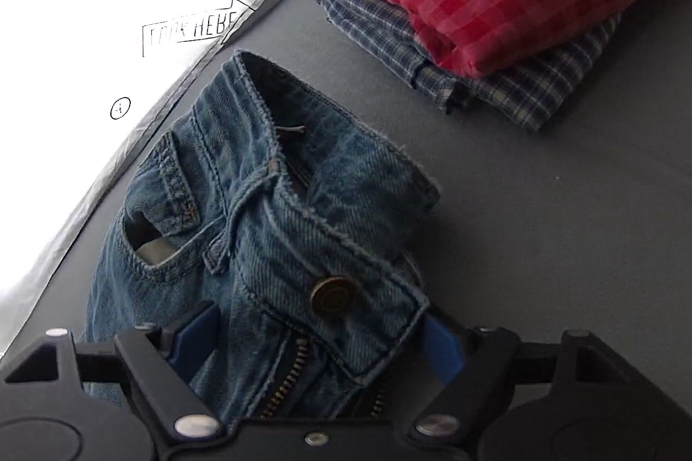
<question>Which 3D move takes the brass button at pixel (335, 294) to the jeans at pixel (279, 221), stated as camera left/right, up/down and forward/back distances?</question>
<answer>left 1.7 centimeters, then up 2.1 centimeters, then forward 1.0 centimeters</answer>
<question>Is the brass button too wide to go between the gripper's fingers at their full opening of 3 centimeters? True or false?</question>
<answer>false</answer>
